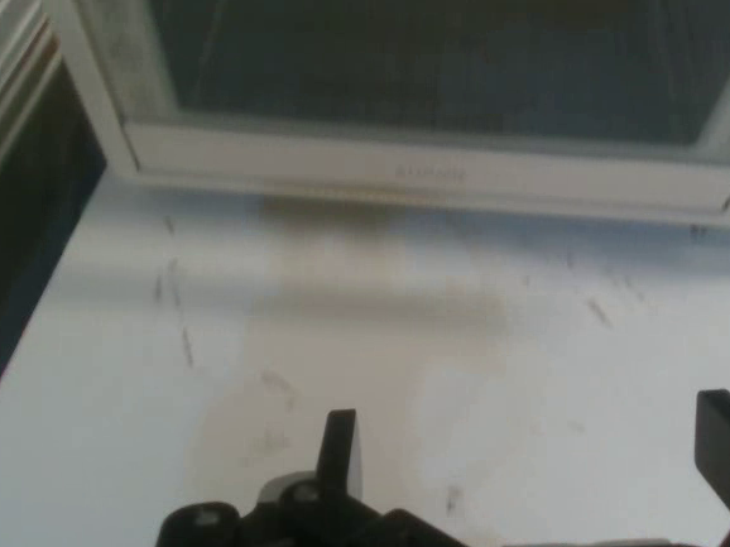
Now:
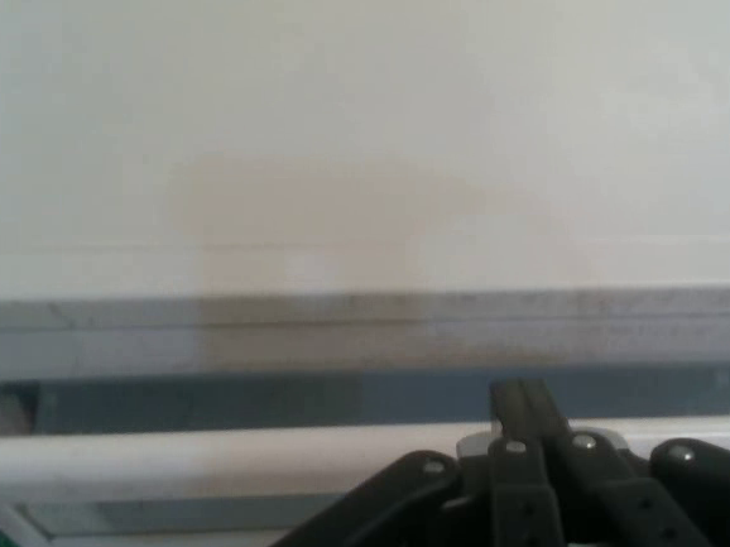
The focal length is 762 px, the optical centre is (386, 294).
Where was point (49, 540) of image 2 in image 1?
[122, 125]
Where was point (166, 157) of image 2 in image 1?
out of view
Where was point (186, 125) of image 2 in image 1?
out of view
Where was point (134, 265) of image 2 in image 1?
out of view
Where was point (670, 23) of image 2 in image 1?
out of view
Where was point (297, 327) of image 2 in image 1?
out of view
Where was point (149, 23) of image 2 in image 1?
out of view
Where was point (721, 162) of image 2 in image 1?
out of view
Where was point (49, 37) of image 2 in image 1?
out of view
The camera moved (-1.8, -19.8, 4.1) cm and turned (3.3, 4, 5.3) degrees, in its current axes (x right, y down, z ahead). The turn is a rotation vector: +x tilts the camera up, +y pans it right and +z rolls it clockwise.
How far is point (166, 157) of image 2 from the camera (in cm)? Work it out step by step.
Match in image 1: out of view, so can't triangulate
Estimated depth: about 28.6 cm
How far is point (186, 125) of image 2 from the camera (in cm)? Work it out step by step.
Match in image 1: out of view, so can't triangulate
Estimated depth: about 29.6 cm
